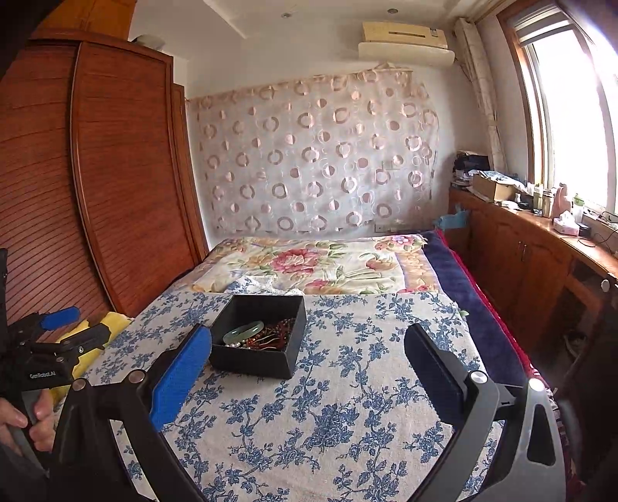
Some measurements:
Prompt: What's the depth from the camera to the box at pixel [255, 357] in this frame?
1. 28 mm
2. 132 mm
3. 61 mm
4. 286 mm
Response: 4

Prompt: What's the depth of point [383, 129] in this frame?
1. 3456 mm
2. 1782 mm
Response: 2

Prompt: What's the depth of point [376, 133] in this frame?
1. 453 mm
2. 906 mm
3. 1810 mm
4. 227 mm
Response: 3

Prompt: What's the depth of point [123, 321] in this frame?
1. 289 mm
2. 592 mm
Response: 2

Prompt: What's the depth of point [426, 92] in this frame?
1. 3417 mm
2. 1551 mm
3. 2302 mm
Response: 2

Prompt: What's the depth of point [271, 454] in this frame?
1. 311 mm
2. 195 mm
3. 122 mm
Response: 2

